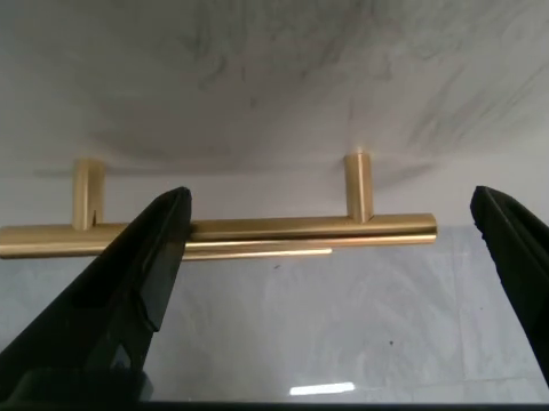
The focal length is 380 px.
Which is closest to the camera between the drawer handle near (216, 234) and the point at (62, 266)? drawer handle near (216, 234)
How far does the point at (391, 272) sit from the drawer handle near (216, 234)? I need it in centimetres. Round it. Digits only. 42
Is the point at (359, 312) out past 100cm from the camera? Reply YES or NO. NO
How far from the point at (317, 339) is the point at (359, 312)? I need it in centimetres. Round it. Digits only. 7
What's the distance to the point at (494, 292) from the camera position? I need it in centimetres. Round it. Digits only. 51
